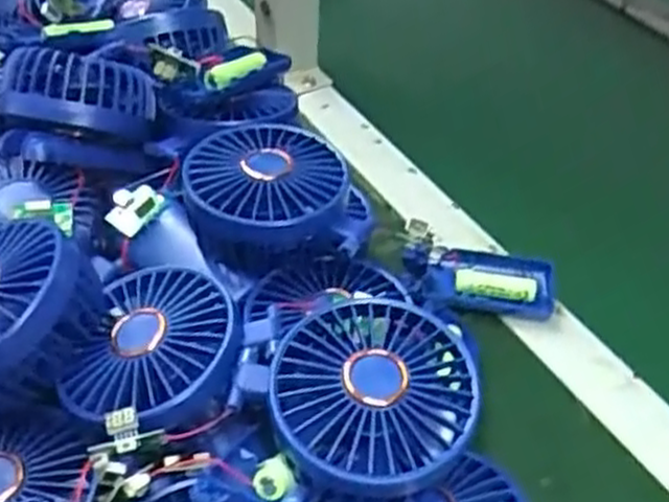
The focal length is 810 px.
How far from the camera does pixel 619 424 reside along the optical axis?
43.5 centimetres

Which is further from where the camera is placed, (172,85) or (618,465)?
(172,85)

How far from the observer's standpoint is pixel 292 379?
1.104 ft

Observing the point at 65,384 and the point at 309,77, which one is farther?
the point at 309,77

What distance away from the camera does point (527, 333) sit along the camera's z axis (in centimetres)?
48.6

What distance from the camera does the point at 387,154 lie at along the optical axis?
0.61 metres

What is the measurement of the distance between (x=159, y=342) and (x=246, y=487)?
3.04 inches

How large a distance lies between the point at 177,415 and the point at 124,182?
17.5 centimetres

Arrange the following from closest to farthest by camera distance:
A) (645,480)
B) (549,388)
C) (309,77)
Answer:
(645,480)
(549,388)
(309,77)

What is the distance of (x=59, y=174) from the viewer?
45.3 cm

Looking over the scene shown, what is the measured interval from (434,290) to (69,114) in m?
0.23

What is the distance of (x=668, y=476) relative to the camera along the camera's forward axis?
0.41m

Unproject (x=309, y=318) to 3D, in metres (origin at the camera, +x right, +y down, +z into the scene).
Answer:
(-0.011, 0.030, 0.361)

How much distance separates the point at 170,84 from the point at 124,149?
47 mm

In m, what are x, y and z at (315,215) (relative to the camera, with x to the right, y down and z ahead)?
(-0.010, -0.018, 0.414)

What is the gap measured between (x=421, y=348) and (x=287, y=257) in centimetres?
11.1

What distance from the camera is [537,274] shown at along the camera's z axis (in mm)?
511

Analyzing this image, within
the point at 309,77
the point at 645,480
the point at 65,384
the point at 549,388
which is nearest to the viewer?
the point at 65,384

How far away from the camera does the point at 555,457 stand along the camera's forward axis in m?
0.42

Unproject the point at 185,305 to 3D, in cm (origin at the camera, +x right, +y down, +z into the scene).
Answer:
(-7.0, 2.6, 38.6)

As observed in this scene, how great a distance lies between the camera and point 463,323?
479 mm

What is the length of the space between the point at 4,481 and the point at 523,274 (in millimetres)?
310

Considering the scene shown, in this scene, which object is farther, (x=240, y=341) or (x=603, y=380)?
(x=603, y=380)
